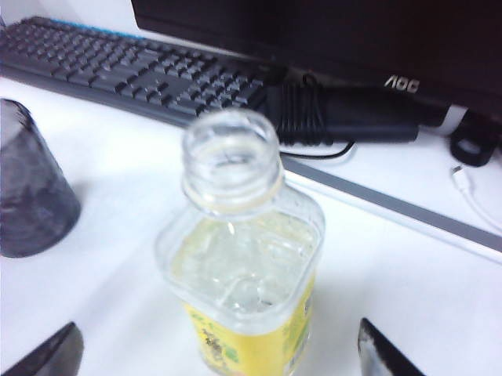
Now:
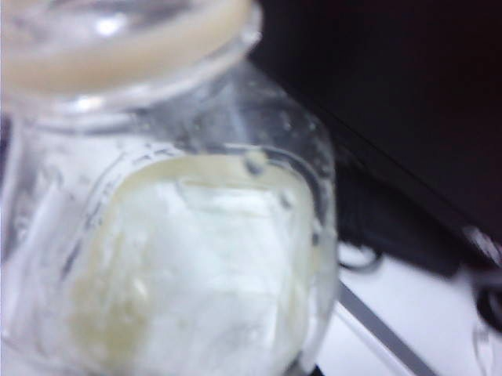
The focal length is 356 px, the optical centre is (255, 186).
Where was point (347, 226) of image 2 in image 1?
[310, 128]
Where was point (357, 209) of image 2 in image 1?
[315, 113]
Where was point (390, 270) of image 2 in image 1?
[364, 153]
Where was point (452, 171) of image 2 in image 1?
[352, 38]
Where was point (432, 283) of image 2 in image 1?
[405, 151]
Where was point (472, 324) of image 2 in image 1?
[450, 170]
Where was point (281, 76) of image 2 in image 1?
[211, 30]
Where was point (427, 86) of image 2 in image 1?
out of view
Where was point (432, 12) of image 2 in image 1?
out of view
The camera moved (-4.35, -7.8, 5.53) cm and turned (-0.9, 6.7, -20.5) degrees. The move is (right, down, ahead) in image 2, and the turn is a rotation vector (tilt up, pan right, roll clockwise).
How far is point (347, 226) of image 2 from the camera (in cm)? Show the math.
Match in image 1: (310, 128)
Lens distortion: small
Without the rotation = (310, 128) rotated by (0.9, -6.7, 20.5) degrees = (286, 139)
Disparity in y = 139 − 226 = -87 px
Pixels from centre = 139 − 186 = -47 px
Depth = (focal length × move down − pixels from centre × move ahead) / disparity = (356 × (-7.8) − (-47) × 5.53) / (-87) = (-2776.8 − (-259.91)) / (-87) = -2516.89 / (-87) = 28.9 cm
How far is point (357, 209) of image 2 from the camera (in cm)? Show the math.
Match in image 1: (315, 113)
Lens distortion: small
Without the rotation = (315, 113) rotated by (0.9, -6.7, 20.5) degrees = (296, 127)
Disparity in y = 127 − 209 = -82 px
Pixels from centre = 127 − 186 = -59 px
Depth = (focal length × move down − pixels from centre × move ahead) / disparity = (356 × (-7.8) − (-59) × 5.53) / (-82) = (-2776.8 − (-326.27)) / (-82) = -2450.53 / (-82) = 29.9 cm
